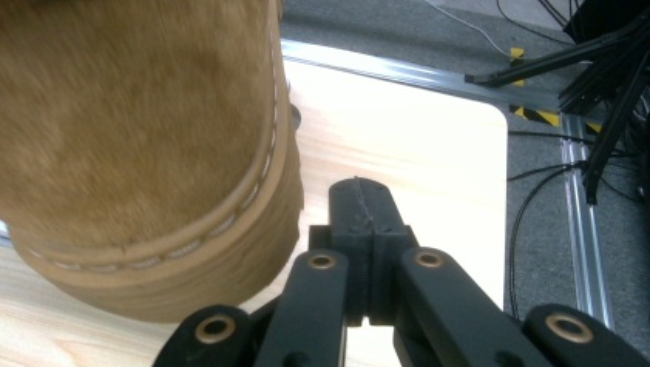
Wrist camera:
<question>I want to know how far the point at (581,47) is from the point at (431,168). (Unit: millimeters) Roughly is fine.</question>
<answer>roughly 1052mm</answer>
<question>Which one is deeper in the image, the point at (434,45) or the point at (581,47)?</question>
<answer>the point at (434,45)</answer>
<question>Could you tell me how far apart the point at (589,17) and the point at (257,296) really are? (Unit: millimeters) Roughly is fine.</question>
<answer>roughly 1362mm</answer>
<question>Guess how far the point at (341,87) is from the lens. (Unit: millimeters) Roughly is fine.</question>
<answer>roughly 389mm</answer>
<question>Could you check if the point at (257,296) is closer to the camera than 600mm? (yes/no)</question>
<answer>yes</answer>
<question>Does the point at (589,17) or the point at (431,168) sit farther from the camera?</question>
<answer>the point at (589,17)</answer>
